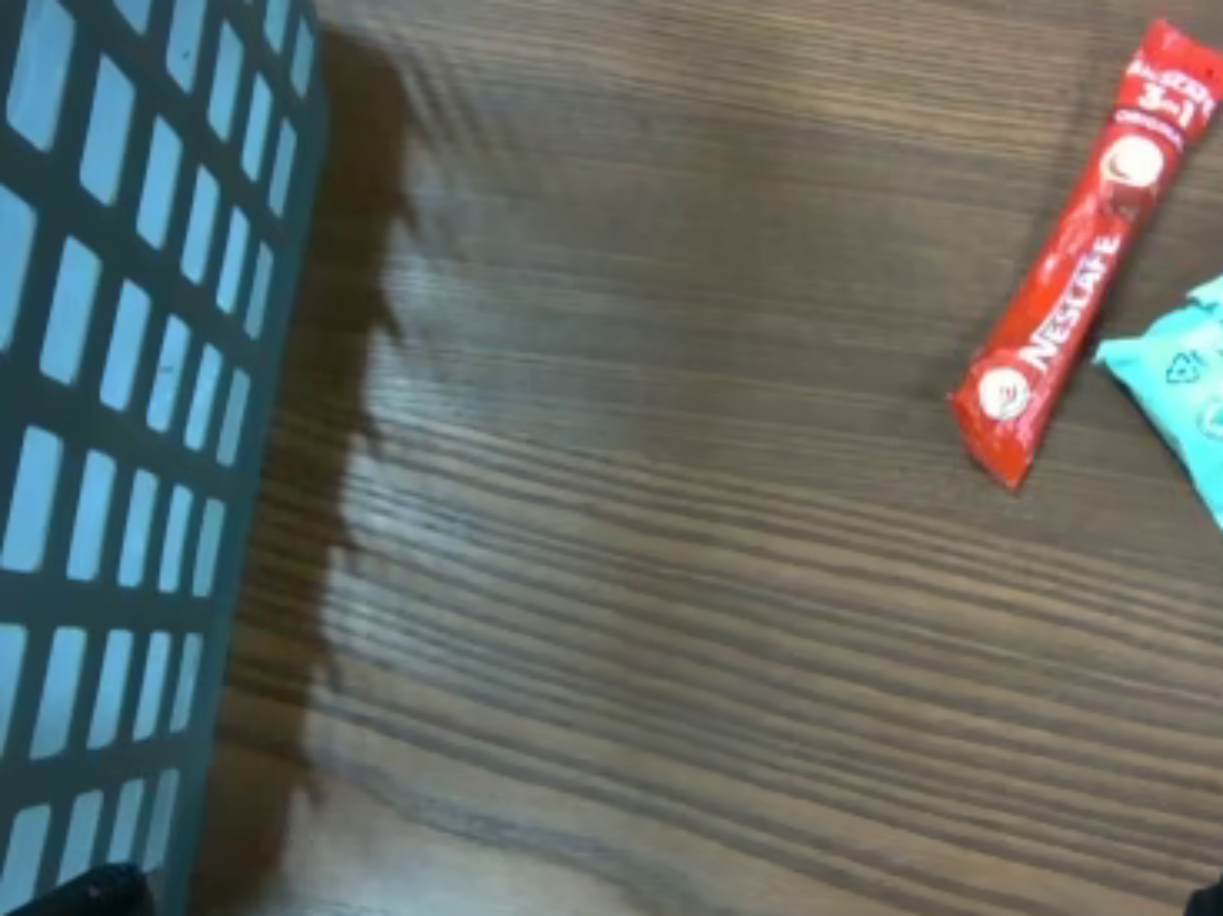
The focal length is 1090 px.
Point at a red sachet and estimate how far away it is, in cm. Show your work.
Position in the image: (1178, 78)
Endpoints: (977, 454), (1199, 44)
Apparent size = sqrt((1199 - 977)^2 + (454 - 44)^2) = 466 px
True size ≈ 15.1 cm
Distance from the camera = focal length * true size / apparent size = 1090 * 15.1 / 466 = 35.3 cm
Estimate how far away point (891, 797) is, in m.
0.324
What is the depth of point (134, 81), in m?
0.215
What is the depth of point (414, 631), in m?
0.337
